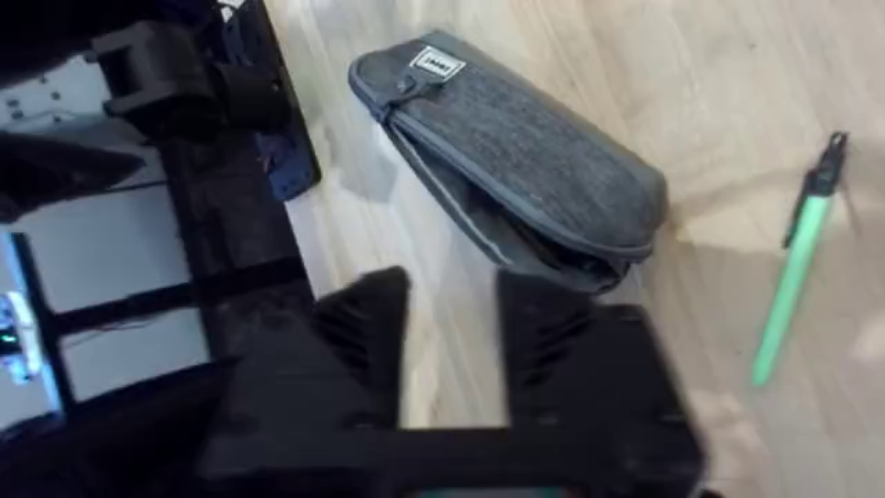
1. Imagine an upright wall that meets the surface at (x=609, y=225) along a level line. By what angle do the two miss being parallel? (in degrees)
Roughly 33 deg
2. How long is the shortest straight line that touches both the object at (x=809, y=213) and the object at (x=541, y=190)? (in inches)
Roughly 2.4 in
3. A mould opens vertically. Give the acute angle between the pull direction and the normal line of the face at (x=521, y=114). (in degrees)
Roughly 66 deg
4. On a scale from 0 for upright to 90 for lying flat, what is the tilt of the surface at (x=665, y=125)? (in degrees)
Roughly 90 deg
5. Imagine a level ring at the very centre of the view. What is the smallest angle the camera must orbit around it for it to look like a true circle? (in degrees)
Roughly 39 deg
